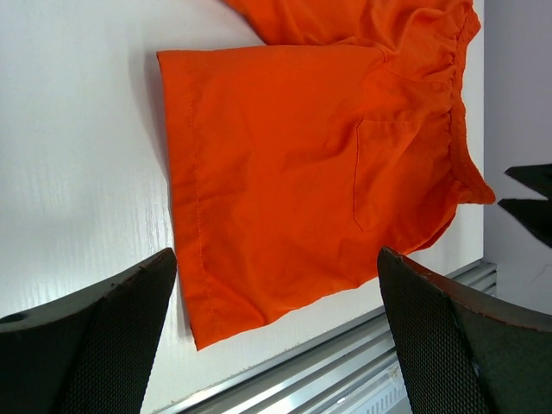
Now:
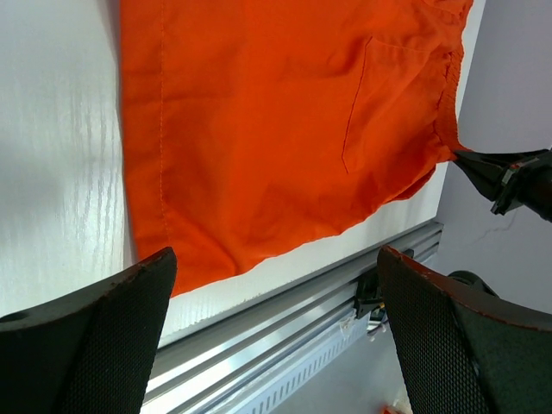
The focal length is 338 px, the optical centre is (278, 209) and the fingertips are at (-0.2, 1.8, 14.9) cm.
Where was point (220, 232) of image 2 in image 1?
[248, 291]
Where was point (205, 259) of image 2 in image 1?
[238, 312]
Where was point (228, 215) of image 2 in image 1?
[253, 276]
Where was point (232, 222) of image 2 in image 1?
[258, 283]
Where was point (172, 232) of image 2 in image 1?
[211, 292]
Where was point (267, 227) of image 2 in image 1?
[289, 285]
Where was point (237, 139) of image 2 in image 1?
[255, 219]
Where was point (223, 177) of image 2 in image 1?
[246, 248]
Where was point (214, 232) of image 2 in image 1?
[243, 291]
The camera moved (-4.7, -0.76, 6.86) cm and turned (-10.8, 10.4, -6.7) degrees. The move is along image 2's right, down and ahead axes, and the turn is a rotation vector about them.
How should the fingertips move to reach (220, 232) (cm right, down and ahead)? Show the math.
Same point in image 1: (248, 291)
Lens distortion: small
Corrected for the turn = (248, 291) rotated by (10.8, -10.4, 6.7) degrees = (180, 220)
Parallax in x = 180 - 220 = -40 px
Pixels from centre = 180 - 278 = -98 px
Depth = (focal length * move right - pixels from centre * move ahead) / parallax = (338 * (-4.7) - (-98) * 6.86) / (-40) = (-1588.6 - (-672.28)) / (-40) = -916.32 / (-40) = 22.9 cm
Right of the camera = (x - centre x) * depth / focal length = (220 - 278) * 22.9 / 338 = -3.9 cm
Down from the camera = (y - centre y) * depth / focal length = (232 - 209) * 22.9 / 338 = 1.6 cm
Offset = (right, down, depth) - fingertips = (-3.9, 1.6, 22.9) - (-0.2, 1.8, 14.9) = (-3.7, -0.2, 8.0) cm
Between the fingers? no
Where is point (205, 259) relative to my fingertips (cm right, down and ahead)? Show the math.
Same point in image 1: (238, 312)
Lens distortion: small
Corrected for the turn = (238, 312) rotated by (10.8, -10.4, 6.7) degrees = (168, 239)
Parallax in x = 168 - 205 = -37 px
Pixels from centre = 168 - 278 = -110 px
Depth = (focal length * move right - pixels from centre * move ahead) / parallax = (338 * (-4.7) - (-110) * 6.86) / (-37) = (-1588.6 - (-754.6)) / (-37) = -834 / (-37) = 22.5 cm
Right of the camera = (x - centre x) * depth / focal length = (205 - 278) * 22.5 / 338 = -4.9 cm
Down from the camera = (y - centre y) * depth / focal length = (259 - 209) * 22.5 / 338 = 3.3 cm
Offset = (right, down, depth) - fingertips = (-4.9, 3.3, 22.5) - (-0.2, 1.8, 14.9) = (-4.7, 1.5, 7.6) cm
Between the fingers? no
